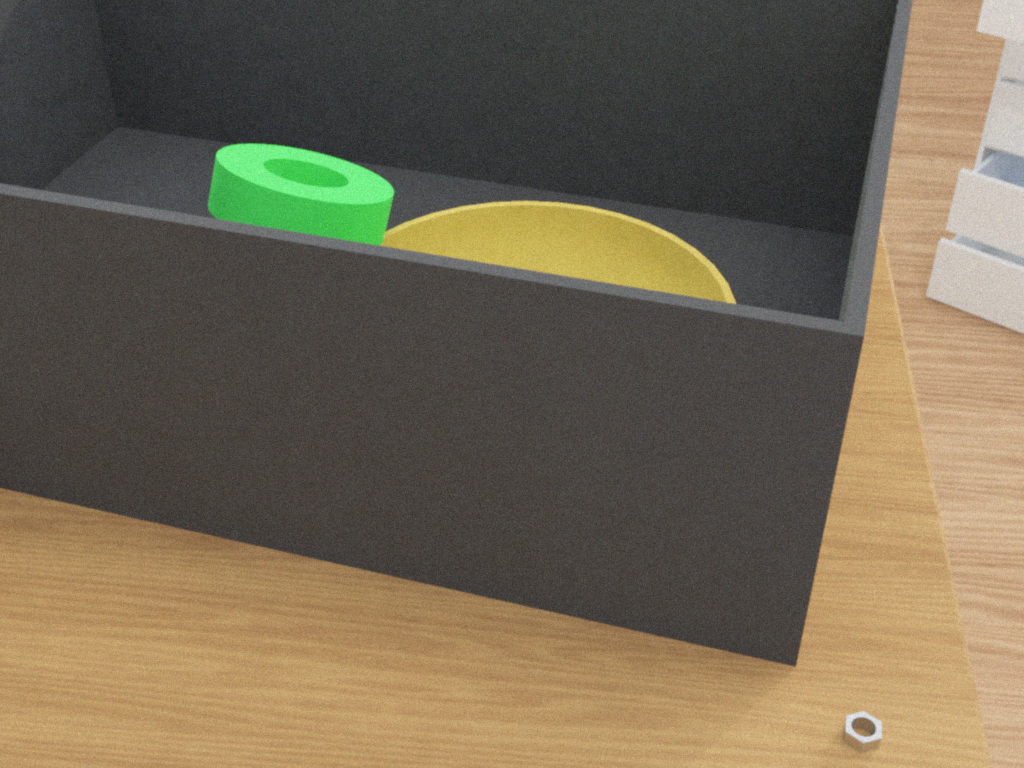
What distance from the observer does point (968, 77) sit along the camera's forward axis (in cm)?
289.9

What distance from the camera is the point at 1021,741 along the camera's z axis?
4.785 ft

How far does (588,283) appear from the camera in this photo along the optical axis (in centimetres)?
33.2

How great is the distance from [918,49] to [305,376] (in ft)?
9.641

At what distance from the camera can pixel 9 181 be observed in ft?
1.923

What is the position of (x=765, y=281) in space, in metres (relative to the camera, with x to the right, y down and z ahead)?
(0.107, -0.043, 0.550)

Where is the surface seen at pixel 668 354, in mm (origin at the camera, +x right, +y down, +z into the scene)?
(40, -8, 333)

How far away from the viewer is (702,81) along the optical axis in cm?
55.8

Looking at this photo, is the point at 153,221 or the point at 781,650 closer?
the point at 153,221

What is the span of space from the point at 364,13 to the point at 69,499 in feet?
0.874

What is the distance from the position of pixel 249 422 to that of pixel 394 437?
1.87 inches

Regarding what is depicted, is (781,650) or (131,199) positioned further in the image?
(131,199)

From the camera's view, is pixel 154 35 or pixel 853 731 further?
pixel 154 35

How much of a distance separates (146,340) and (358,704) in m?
0.124

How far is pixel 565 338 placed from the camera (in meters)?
0.340

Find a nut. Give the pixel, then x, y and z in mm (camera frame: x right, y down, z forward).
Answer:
[864,724], at (100, 96, 367)

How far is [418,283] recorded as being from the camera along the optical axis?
0.343 metres

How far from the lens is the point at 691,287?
0.488 metres
